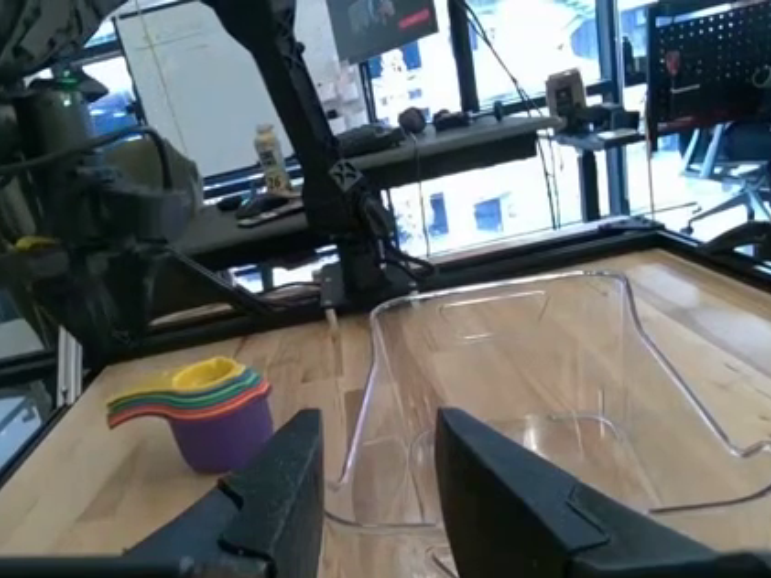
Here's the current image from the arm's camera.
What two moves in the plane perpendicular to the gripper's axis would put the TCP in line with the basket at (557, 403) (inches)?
6.5 inches right, then 6.2 inches down.
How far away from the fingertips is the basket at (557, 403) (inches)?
15.3 inches.
